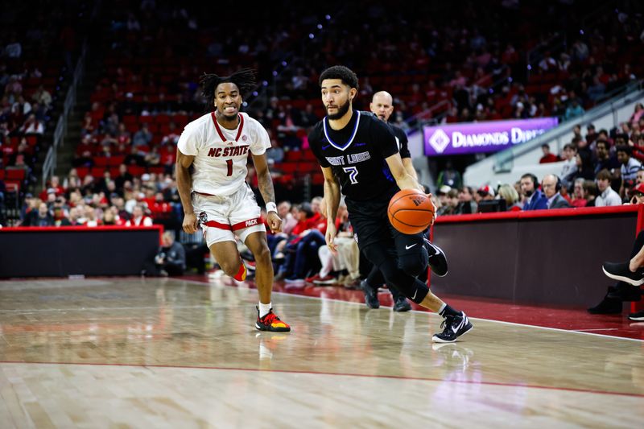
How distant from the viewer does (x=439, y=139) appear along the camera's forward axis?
18.9 meters

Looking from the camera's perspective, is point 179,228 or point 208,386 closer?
point 208,386

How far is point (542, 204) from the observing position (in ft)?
32.8

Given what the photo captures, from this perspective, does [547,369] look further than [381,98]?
No

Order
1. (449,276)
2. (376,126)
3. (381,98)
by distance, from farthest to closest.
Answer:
(449,276) → (381,98) → (376,126)

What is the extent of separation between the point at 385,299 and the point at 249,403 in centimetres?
637

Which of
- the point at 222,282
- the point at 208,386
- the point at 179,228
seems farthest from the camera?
the point at 179,228

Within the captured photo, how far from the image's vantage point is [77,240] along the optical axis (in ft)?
52.1

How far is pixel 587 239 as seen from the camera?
8.30m

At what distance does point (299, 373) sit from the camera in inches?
168

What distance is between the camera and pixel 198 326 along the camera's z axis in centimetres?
671

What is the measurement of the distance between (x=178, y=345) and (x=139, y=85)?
20.7 meters

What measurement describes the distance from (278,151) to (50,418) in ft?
58.4

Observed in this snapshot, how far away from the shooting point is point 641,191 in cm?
785

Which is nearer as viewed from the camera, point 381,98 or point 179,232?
point 381,98

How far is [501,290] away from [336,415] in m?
6.55

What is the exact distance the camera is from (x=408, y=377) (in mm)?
4117

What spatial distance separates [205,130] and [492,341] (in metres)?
2.68

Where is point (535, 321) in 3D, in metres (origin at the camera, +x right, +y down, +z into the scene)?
(1.86, 0.93, 6.98)

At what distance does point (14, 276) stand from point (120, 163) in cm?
640

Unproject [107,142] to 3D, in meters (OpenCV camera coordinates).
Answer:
(-5.91, -1.97, 22.08)

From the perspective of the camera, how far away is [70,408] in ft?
11.3

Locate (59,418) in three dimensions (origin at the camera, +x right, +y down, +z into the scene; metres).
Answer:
(-1.06, 0.83, 3.26)
